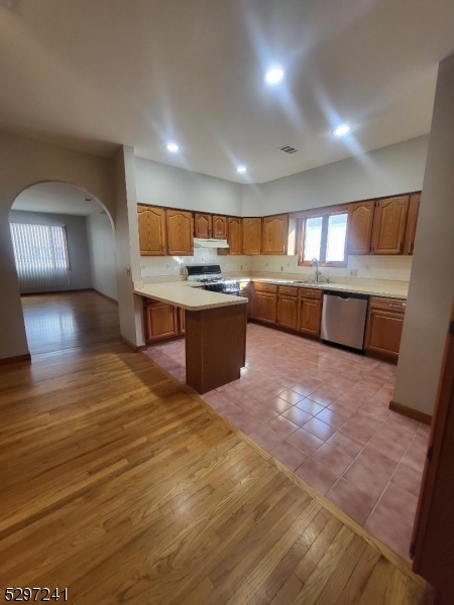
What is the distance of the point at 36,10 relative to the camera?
1.46 metres

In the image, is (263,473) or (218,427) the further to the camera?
(218,427)

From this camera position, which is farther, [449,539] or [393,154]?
[393,154]

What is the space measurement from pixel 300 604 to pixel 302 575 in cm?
10

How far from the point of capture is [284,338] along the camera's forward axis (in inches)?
169

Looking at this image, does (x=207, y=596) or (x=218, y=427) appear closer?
(x=207, y=596)

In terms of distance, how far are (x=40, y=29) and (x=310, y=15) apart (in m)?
1.69

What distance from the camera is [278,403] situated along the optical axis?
2.39m

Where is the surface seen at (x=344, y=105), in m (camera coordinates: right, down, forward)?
(1.12, -1.88, 2.37)

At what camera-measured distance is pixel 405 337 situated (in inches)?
87.2

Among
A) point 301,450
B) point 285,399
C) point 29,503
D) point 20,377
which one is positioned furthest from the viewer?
point 20,377

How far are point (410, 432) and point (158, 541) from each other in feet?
6.54

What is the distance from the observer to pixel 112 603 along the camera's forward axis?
40.4 inches

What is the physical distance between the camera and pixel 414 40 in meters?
1.65

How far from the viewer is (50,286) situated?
28.2 feet

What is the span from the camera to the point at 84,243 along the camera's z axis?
9.09 m

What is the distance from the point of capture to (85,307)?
6648 millimetres

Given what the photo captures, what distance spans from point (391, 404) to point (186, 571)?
210cm

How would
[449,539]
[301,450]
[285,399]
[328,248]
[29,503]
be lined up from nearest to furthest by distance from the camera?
[449,539] → [29,503] → [301,450] → [285,399] → [328,248]

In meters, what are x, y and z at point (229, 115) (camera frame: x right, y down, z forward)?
(0.03, -1.90, 2.53)

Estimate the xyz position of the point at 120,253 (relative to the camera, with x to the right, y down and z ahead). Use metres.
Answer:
(-1.65, -0.76, 3.86)

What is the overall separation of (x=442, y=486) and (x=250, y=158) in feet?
13.2

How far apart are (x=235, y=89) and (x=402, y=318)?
3065mm
